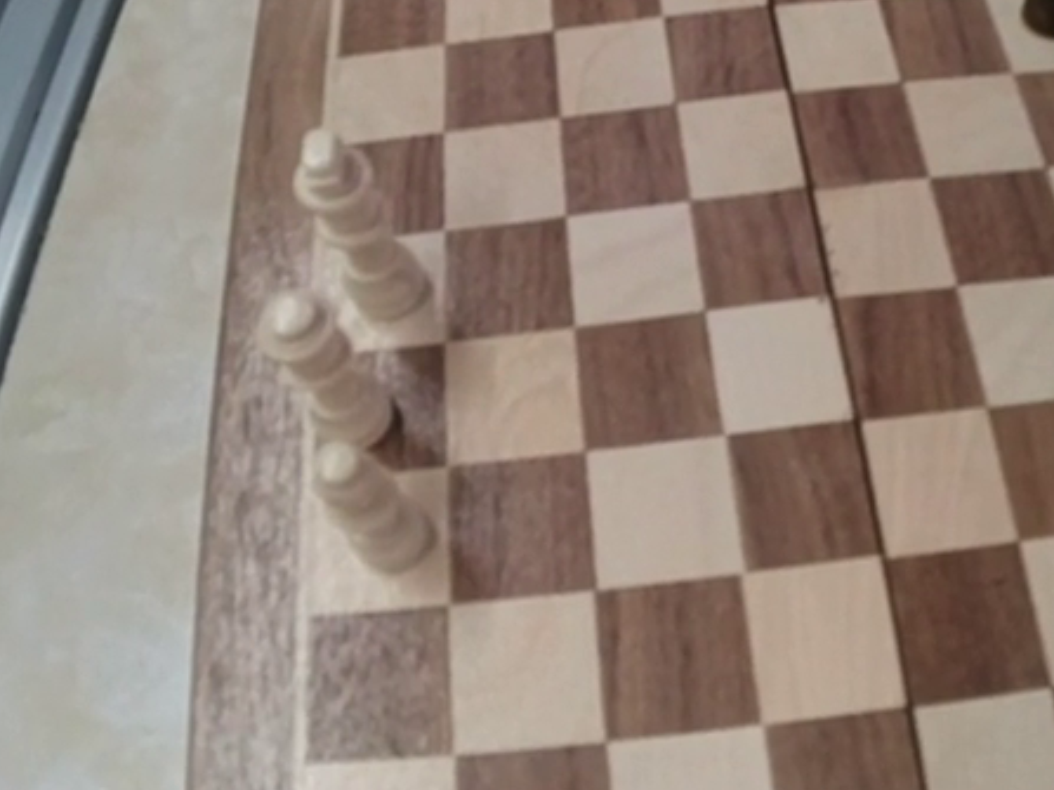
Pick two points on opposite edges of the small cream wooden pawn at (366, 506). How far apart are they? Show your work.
Real size ~ 1.4 cm
Opposite edges: (340, 529), (395, 481)
Size in the image = sqrt((395 - 340)**2 + (529 - 481)**2) = 73 px
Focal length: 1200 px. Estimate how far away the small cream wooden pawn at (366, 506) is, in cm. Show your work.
Distance = focal length * real size / size in the image = 1200 * 1.4 / 73 = 23.0 cm
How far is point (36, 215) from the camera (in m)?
0.332
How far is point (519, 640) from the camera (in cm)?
23.3
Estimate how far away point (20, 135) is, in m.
0.353
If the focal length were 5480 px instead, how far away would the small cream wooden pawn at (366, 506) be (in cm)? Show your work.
Distance = focal length * real size / size in the image = 5480 * 1.4 / 73 = 105.1 cm
